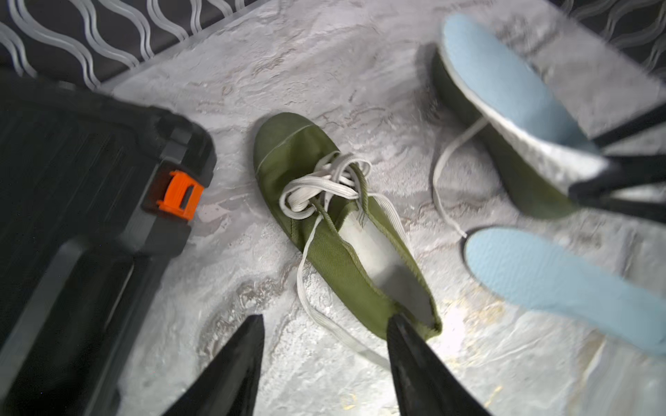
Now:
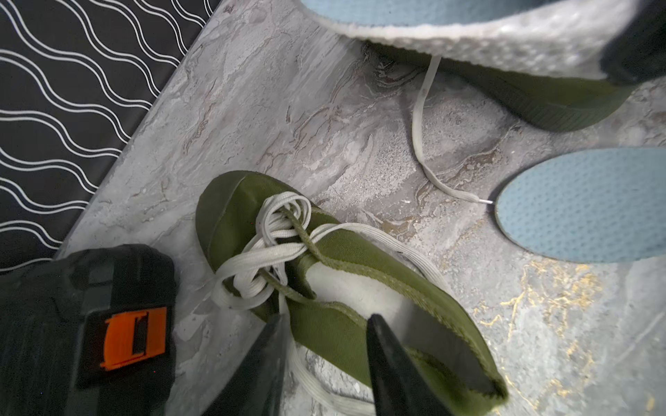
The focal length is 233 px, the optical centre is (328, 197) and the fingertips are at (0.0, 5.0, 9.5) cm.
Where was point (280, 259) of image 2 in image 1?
[341, 194]
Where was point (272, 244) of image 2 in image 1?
[336, 182]
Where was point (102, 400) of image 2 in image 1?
[153, 228]
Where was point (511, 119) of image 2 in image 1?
[502, 191]
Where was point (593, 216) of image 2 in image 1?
[519, 274]
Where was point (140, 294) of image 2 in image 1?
[197, 168]
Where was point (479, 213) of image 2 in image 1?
[455, 239]
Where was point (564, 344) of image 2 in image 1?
[468, 339]
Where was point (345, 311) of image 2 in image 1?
[351, 253]
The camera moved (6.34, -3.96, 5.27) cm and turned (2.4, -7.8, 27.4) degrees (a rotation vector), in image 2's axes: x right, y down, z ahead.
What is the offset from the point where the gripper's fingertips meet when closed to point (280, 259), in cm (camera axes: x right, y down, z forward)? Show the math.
In image 1: (341, 194)
Lens distortion: small
With the camera's turn undone = (341, 194) rotated by (-2.4, 7.8, -27.4) degrees = (371, 190)
Shift in x = 371 - 280 = 91 px
Pixels from centre = 371 - 328 = 43 px
Depth = (focal length * move right - pixels from centre * move ahead) / shift = (233 * 6.34 - 43 * 5.27) / 91 = (1477.22 - 226.61) / 91 = 1250.61 / 91 = 13.7 cm
Right of the camera: about -2.8 cm
Down from the camera: about 3.4 cm
Offset = (right, down, depth) - fingertips = (-2.8, 3.4, 13.7) - (0.0, 5.0, 9.5) = (-2.8, -1.6, 4.2) cm
Between the fingers? no
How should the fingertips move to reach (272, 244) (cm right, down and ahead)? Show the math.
In image 1: (336, 182)
Lens distortion: small
With the camera's turn undone = (336, 182) rotated by (-2.4, 7.8, -27.4) degrees = (361, 182)
Shift in x = 361 - 272 = 89 px
Pixels from centre = 361 - 328 = 33 px
Depth = (focal length * move right - pixels from centre * move ahead) / shift = (233 * 6.34 - 33 * 5.27) / 89 = (1477.22 - 173.91) / 89 = 1303.31 / 89 = 14.6 cm
Right of the camera: about -3.5 cm
Down from the camera: about 2.8 cm
Offset = (right, down, depth) - fingertips = (-3.5, 2.8, 14.6) - (0.0, 5.0, 9.5) = (-3.5, -2.2, 5.1) cm
Between the fingers? no
